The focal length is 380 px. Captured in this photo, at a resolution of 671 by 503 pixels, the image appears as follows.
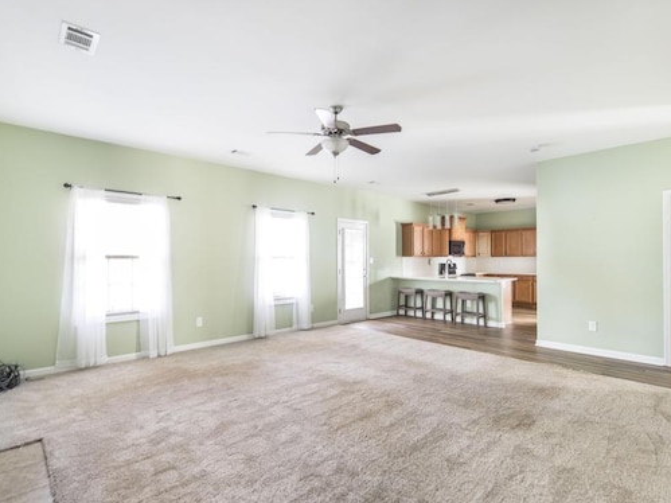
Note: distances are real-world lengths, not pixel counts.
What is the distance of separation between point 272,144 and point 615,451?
14.5ft

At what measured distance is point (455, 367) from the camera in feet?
14.6

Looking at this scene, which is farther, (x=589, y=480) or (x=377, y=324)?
(x=377, y=324)

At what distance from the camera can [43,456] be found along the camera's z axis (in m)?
2.54

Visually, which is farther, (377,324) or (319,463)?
(377,324)

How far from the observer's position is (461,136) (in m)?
4.47

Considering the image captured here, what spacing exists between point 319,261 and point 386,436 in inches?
182

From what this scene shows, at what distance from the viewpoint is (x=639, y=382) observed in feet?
12.7

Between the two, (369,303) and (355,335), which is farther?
(369,303)

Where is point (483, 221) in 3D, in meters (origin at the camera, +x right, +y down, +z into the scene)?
(4.57, -0.93, 11.63)

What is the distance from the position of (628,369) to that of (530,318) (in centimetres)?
385

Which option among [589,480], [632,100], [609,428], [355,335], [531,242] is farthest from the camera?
[531,242]

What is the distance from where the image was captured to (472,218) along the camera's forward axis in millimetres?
11796

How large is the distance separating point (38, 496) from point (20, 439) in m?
0.93

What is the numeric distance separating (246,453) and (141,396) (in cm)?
162

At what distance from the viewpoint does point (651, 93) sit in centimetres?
330

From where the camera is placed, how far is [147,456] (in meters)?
2.52

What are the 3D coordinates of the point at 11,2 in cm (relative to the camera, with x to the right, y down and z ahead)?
(-186, -143, 218)

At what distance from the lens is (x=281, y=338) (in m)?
6.07

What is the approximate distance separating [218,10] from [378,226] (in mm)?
6508

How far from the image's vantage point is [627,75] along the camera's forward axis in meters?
3.00

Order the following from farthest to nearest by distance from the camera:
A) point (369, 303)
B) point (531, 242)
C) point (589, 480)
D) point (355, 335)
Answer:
point (531, 242)
point (369, 303)
point (355, 335)
point (589, 480)

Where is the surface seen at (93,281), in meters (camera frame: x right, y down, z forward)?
(-2.89, 0.36, 4.54)
